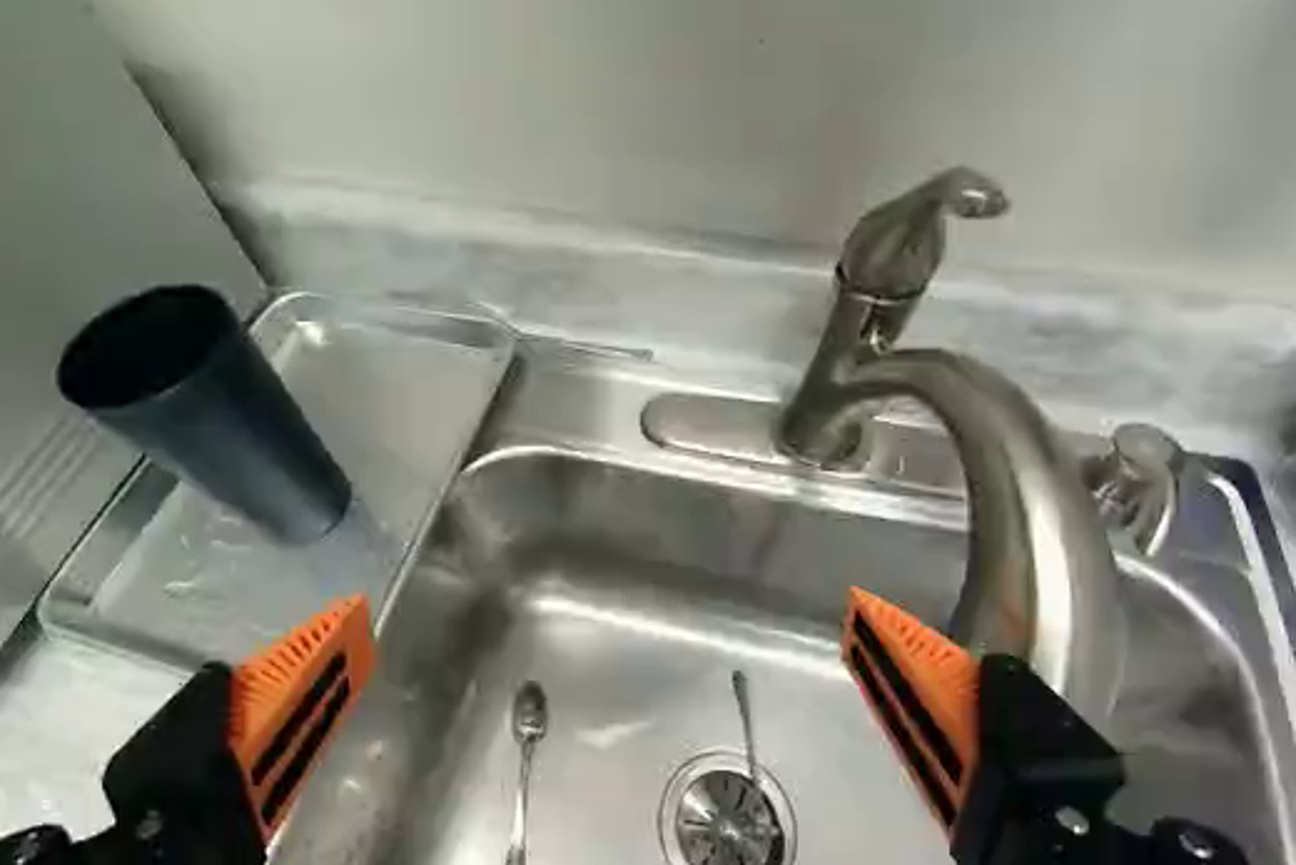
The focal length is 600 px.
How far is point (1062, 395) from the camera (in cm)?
44.8
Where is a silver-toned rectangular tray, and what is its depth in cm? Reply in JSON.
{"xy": [173, 577], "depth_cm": 41.8}
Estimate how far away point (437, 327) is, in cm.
51.8
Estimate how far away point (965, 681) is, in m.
0.132
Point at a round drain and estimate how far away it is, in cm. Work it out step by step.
Location: (726, 826)
Opposite edges: (661, 828), (793, 828)
Apparent span = 793 - 661 = 132 px
True span: about 11.2 cm
Distance from the camera = focal length * true span / apparent span = 600 * 11.2 / 132 = 50.9 cm
